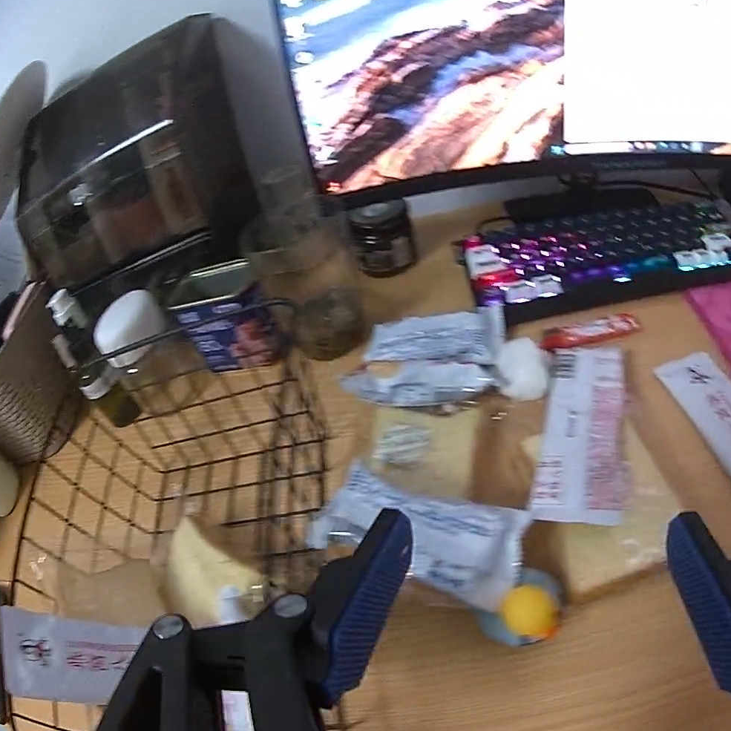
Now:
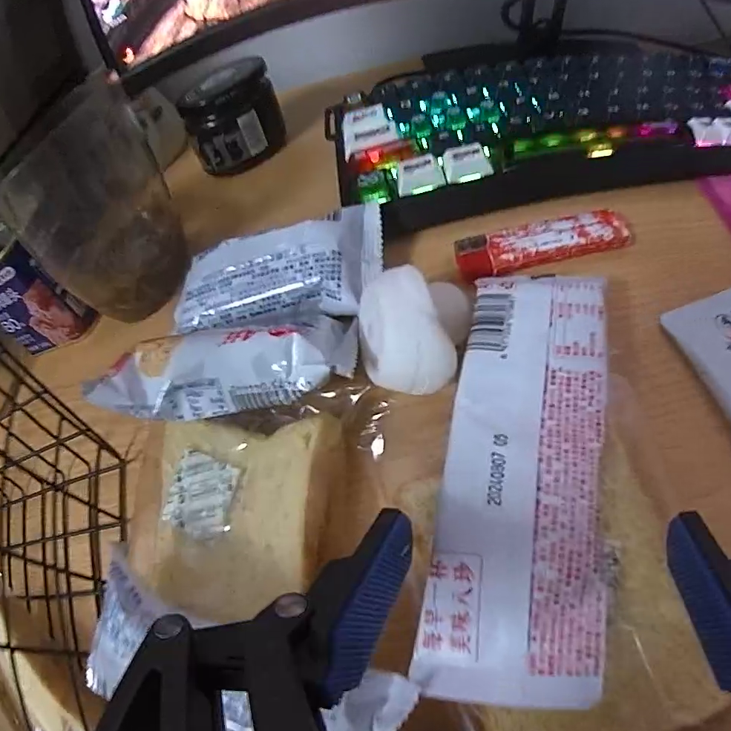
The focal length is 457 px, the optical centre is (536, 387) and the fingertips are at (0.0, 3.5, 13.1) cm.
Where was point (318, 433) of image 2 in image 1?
[479, 415]
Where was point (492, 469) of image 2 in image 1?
[569, 423]
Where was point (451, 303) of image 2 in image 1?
[547, 357]
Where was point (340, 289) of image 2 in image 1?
[483, 349]
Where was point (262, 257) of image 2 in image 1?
[435, 328]
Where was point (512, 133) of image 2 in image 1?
[571, 267]
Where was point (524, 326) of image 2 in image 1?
[583, 367]
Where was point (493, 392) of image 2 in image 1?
[568, 395]
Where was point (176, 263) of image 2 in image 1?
[362, 327]
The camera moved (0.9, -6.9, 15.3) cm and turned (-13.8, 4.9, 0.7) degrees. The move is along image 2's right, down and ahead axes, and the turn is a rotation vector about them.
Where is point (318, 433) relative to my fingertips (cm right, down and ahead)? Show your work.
Same point in image 1: (479, 415)
Lens distortion: large, but it has little effect on this depth
Without the rotation = (479, 415) rotated by (13.8, -4.9, -0.7) degrees = (437, 304)
Disparity in y = 304 - 433 = -129 px
Pixels from centre = 304 - 387 = -83 px
Depth = (focal length × move down - pixels from centre × move ahead) / disparity = (457 × (-6.9) - (-83) × 15.3) / (-129) = (-3153.3 - (-1269.9)) / (-129) = -1883.4 / (-129) = 14.6 cm
Right of the camera ≈ -7.6 cm
Down from the camera ≈ 1.6 cm
Offset = (right, down, depth) - fingertips = (-7.6, 1.6, 14.6) - (0.0, 3.5, 13.1) = (-7.6, -1.9, 1.5) cm
Would closing now pinch that exact spot? no
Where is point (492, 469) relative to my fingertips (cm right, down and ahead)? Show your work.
Same point in image 1: (569, 423)
Lens distortion: small
Without the rotation = (569, 423) rotated by (13.8, -4.9, -0.7) degrees = (530, 312)
Disparity in y = 312 - 469 = -157 px
Pixels from centre = 312 - 387 = -75 px
Depth = (focal length × move down - pixels from centre × move ahead) / disparity = (457 × (-6.9) - (-75) × 15.3) / (-157) = (-3153.3 - (-1147.5)) / (-157) = -2005.8 / (-157) = 12.8 cm
Right of the camera = (x - centre x) × depth / focal length = (492 - 536) × 12.8 / 457 = -1.2 cm
Down from the camera = (y - centre y) × depth / focal length = (469 - 387) × 12.8 / 457 = 2.3 cm
Offset = (right, down, depth) - fingertips = (-1.2, 2.3, 12.8) - (0.0, 3.5, 13.1) = (-1.2, -1.2, -0.3) cm
Would closing now pinch that exact spot? maybe
